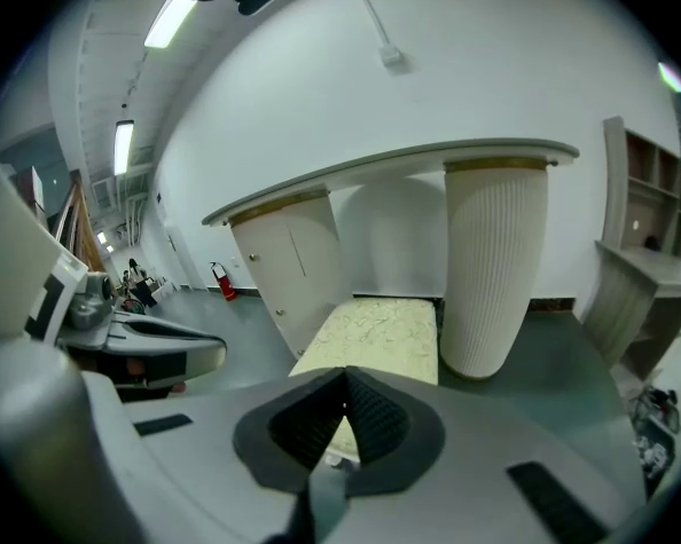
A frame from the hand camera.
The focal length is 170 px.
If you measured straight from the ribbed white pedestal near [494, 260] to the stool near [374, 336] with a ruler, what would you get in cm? 33.3 cm
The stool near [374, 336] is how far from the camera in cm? 31.9 cm
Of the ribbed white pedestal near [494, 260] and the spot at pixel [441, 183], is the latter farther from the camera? yes
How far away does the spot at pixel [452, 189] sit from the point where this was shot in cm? 36.7 cm
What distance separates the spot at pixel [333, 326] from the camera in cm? 37.6 cm
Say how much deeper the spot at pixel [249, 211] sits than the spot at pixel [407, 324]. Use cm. 13.8 cm
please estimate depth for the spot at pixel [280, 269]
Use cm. 53.6 cm
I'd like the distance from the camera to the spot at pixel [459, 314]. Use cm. 46.5 cm
